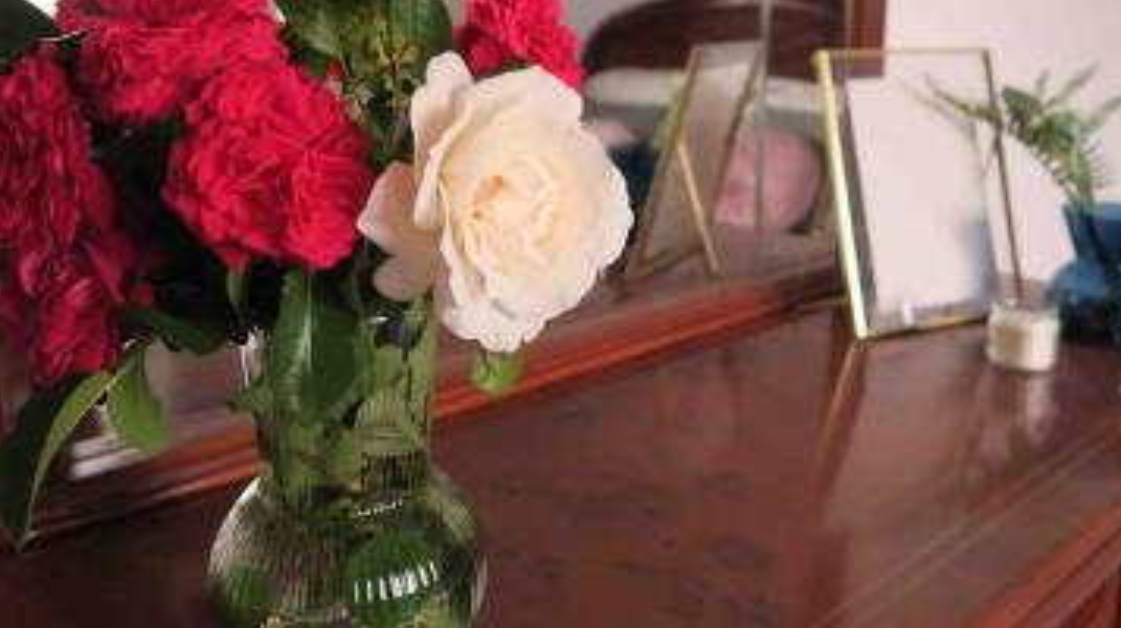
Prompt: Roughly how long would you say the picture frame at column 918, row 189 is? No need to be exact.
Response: 0.2 m

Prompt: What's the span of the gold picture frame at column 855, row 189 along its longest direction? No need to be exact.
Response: 0.2 m

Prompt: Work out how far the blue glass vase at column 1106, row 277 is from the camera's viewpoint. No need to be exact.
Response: 1.2 m

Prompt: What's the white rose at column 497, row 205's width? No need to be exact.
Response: 0.1 m

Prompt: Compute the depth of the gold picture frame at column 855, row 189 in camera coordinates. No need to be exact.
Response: 1.2 m

